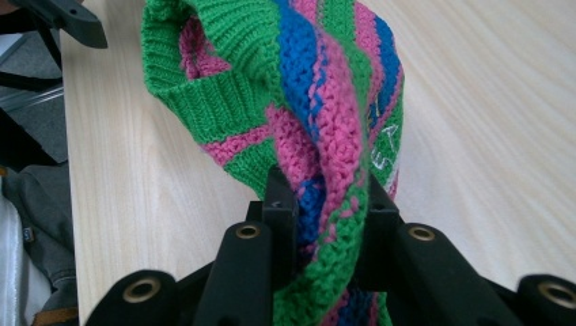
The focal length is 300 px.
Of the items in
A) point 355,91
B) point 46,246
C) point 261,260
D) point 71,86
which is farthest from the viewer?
point 46,246

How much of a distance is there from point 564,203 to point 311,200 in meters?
0.193

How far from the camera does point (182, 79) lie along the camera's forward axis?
12.3 centimetres

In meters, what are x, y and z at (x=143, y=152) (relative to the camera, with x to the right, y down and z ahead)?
(-0.115, -0.008, 0.234)

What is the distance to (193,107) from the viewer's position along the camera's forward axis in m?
0.110

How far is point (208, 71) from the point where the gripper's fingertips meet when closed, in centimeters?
6.2

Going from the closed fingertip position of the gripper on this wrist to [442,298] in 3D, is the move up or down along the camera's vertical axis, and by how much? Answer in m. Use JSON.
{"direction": "down", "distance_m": 0.016}

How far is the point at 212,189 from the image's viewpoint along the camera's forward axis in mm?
214

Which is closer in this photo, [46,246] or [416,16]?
[416,16]

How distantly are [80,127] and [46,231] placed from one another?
0.143 metres

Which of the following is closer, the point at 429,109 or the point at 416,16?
the point at 429,109

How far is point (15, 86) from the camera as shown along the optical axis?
3.652 ft

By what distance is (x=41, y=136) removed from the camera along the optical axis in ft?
3.706

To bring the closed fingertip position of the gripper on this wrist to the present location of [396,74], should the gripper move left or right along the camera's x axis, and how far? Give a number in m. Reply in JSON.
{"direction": "right", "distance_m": 0.037}

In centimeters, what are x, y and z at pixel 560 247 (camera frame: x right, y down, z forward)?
(16.0, 5.0, 17.2)

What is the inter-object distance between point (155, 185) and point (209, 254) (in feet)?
0.230

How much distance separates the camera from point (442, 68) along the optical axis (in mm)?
236

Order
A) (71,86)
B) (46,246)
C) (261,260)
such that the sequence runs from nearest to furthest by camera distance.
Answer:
(261,260) → (71,86) → (46,246)

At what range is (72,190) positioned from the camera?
0.745ft

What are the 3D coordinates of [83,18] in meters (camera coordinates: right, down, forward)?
(-0.103, -0.073, 0.149)

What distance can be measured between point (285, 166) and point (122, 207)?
17.6 centimetres

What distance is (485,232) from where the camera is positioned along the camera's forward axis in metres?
0.180

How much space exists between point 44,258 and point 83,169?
134 millimetres

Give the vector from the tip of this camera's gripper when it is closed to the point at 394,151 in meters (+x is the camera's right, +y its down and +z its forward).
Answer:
(0.037, -0.011, 0.014)

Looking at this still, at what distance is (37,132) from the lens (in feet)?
3.744

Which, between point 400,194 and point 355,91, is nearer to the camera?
point 355,91

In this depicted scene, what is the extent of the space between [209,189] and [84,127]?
0.134m
